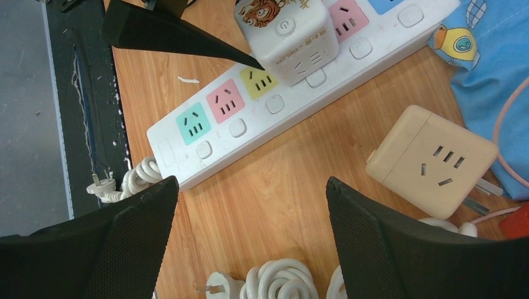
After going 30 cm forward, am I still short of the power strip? no
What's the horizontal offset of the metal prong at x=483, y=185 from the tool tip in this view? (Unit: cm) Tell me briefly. Roughly 14.9 cm right.
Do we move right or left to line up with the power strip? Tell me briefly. The power strip? left.
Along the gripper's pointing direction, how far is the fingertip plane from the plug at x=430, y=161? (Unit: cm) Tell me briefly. 2.0 cm or so.
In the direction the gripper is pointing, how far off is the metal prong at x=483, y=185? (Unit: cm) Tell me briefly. Close to 1.2 cm.
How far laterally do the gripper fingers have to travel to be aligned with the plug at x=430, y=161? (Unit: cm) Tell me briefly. For the plug at x=430, y=161: 11.1 cm right.
